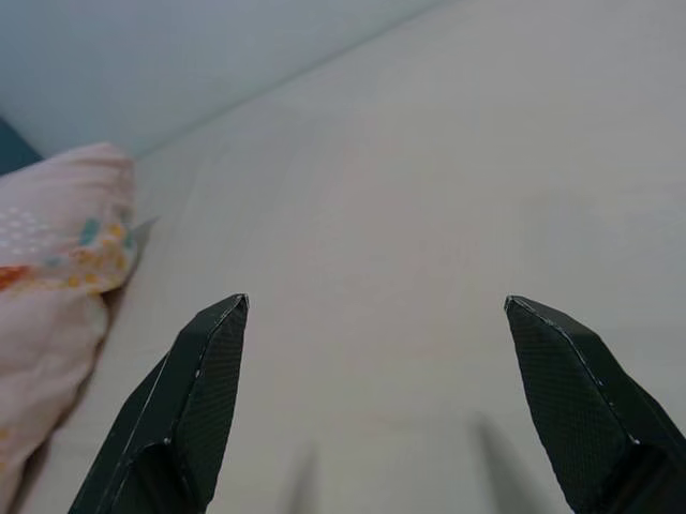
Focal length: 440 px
- depth reading for the point at (456, 268): 23 cm.
- depth of the point at (128, 297): 42 cm.
- straight-line distance the point at (456, 268) to the point at (594, 458): 16 cm.
- true distance the point at (308, 473) to the point at (65, 107): 95 cm.
- dist the point at (128, 297) to the point at (667, 446): 43 cm.
- camera depth of the point at (594, 458): 7 cm.
